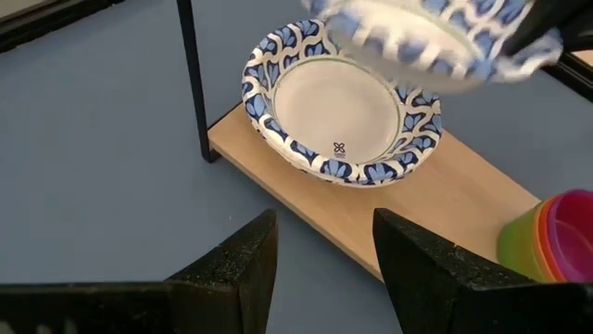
Along the camera's viewing axis, the post at (193, 75) is 22 cm out.
Relative to the camera, pixel (127, 192) sits at a depth of 28 cm.
The z-distance from the camera to pixel (69, 246) is 24 cm.
The distance between the lens and pixel (84, 255) is 24 cm.
In terms of distance to the camera, between pixel (301, 211) and pixel (240, 21) the larger belongs to pixel (240, 21).
A string stretched from pixel (84, 255) to the post at (193, 75) would measure 17 cm.
